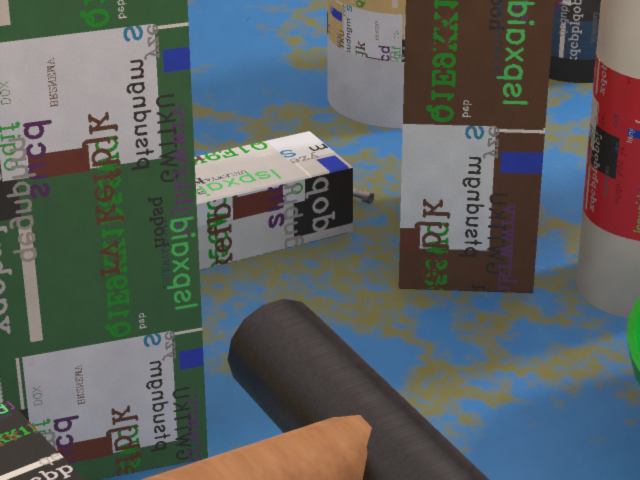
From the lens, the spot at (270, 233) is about 764 mm away.
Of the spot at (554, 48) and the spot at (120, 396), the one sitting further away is the spot at (554, 48).
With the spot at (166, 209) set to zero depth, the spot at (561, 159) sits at 289 mm.
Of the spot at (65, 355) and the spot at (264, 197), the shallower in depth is the spot at (65, 355).
